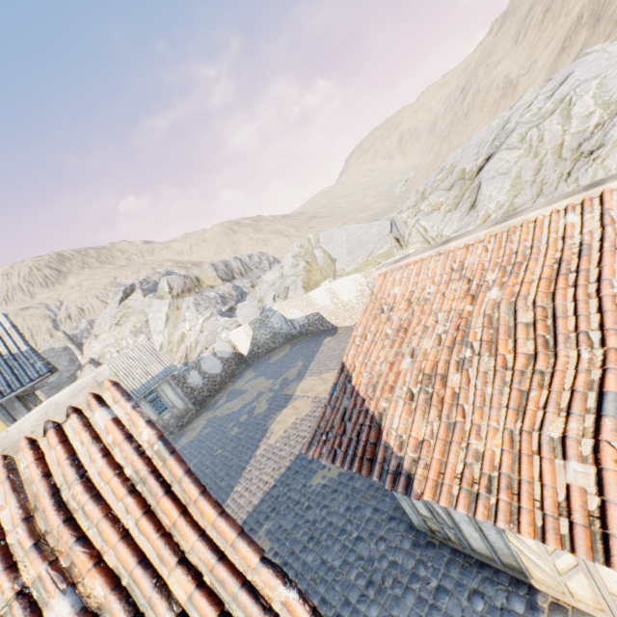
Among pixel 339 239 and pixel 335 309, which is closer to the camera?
pixel 335 309

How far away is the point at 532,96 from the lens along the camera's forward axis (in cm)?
1465

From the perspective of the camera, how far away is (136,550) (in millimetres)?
2170

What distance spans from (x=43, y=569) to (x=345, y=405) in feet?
12.9

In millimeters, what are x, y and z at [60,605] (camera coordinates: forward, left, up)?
(1953, 1572, -1883)

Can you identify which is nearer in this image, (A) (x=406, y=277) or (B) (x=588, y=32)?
(A) (x=406, y=277)

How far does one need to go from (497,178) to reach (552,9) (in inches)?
2983

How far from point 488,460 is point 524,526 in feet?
1.94

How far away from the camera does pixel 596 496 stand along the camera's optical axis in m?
2.38

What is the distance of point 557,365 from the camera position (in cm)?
310

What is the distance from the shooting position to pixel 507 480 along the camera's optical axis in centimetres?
283

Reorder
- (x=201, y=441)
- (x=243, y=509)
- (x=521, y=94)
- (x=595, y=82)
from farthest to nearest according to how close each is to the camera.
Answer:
(x=521, y=94)
(x=201, y=441)
(x=595, y=82)
(x=243, y=509)

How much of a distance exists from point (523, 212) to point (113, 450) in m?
6.17

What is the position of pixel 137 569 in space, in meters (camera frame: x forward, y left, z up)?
(2.08, 1.16, -1.76)

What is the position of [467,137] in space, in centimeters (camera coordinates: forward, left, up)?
(6406, -3293, 3553)

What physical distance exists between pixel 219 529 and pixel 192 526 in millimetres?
197

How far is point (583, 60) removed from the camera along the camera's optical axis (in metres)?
13.7

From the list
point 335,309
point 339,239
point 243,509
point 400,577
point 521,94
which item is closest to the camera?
point 400,577

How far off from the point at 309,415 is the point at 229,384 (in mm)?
12895

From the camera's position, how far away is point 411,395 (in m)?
4.31

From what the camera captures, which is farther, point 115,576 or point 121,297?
point 121,297

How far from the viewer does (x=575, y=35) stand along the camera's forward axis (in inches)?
1651

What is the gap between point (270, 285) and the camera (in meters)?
34.7
